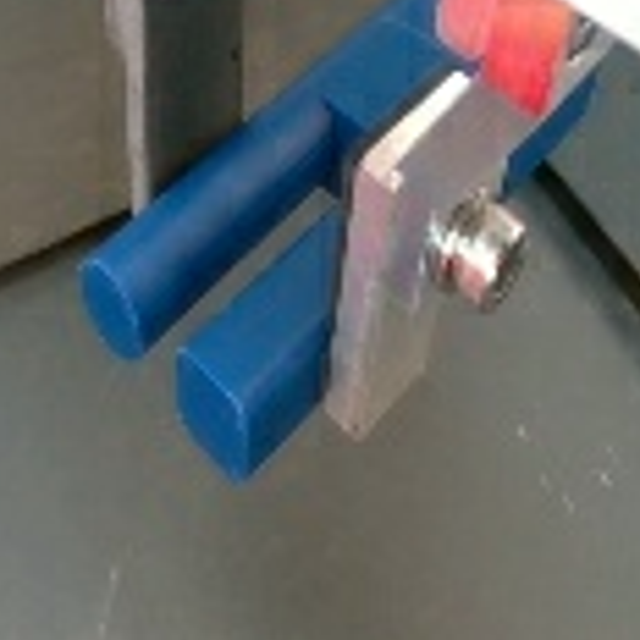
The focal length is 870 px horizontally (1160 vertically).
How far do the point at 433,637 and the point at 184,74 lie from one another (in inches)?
5.18

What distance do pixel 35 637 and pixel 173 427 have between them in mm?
61

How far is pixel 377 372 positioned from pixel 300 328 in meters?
0.014

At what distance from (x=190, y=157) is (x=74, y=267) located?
0.138 meters

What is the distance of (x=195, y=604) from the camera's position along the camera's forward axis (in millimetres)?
221

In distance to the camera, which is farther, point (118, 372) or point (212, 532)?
point (118, 372)

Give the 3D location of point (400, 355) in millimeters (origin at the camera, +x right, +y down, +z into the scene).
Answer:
(12, 4, 133)

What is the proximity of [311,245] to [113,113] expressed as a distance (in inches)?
5.90

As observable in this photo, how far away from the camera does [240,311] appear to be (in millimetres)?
137

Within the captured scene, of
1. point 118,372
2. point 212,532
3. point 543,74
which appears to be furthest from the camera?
point 118,372

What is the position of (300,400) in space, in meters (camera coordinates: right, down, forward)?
(-0.003, 0.010, 0.136)

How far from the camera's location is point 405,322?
128 mm

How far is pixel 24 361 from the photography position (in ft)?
0.837

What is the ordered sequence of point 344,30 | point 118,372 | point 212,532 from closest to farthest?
point 212,532
point 118,372
point 344,30

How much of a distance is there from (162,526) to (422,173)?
0.141m

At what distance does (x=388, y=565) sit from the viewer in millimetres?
232

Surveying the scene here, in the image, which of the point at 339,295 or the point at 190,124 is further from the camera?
the point at 190,124

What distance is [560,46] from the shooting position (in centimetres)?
10.6

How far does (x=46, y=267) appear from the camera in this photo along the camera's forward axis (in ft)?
0.900

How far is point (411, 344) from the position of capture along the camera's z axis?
133 millimetres

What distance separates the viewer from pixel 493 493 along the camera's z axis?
246 millimetres

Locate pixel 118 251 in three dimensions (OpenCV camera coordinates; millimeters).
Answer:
(-32, -8, 137)

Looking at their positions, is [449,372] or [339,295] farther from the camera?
[449,372]
